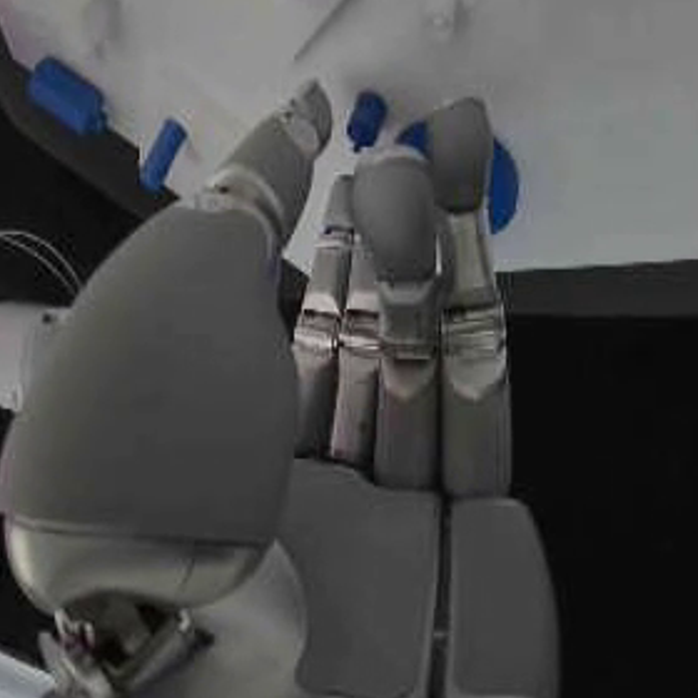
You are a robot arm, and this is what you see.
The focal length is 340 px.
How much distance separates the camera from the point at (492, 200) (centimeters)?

14.4 cm

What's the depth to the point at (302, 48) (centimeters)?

11.1 cm

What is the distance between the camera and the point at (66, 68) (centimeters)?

15.2 cm

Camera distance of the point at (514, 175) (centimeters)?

13.1 cm

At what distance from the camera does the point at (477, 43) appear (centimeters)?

9.0 cm

